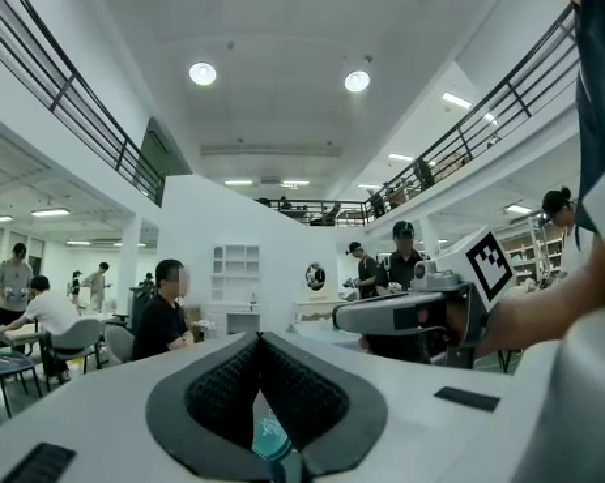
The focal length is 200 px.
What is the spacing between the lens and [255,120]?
563.7 cm

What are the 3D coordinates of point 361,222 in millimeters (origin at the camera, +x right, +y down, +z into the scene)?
(2169, -686, 7350)

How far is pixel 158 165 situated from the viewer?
570.5cm

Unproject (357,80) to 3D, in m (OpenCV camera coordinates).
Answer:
(1.383, -3.538, 3.730)

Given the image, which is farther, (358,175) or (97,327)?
(358,175)

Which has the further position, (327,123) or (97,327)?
(327,123)

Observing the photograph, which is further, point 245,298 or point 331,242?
point 331,242

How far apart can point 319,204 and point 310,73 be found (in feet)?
14.163

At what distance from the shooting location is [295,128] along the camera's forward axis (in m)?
6.200

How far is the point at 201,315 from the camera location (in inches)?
140.37

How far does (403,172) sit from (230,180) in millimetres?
6960

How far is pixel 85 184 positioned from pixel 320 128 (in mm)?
6652

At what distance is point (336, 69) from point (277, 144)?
3.342 meters

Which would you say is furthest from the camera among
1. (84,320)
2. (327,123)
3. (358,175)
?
(358,175)

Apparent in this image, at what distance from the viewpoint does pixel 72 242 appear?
3970 mm

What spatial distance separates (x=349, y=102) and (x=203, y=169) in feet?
20.052

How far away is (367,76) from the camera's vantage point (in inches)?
142.71

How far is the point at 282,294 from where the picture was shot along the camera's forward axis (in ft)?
14.009

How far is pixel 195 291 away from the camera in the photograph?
3.771 m

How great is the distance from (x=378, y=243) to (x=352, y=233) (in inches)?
45.24

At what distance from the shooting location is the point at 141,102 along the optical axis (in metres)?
3.069

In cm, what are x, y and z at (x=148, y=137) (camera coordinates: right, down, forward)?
(-492.5, -351.9, 478.7)

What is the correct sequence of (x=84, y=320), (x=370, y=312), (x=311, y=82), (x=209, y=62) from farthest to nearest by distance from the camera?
1. (x=311, y=82)
2. (x=209, y=62)
3. (x=84, y=320)
4. (x=370, y=312)
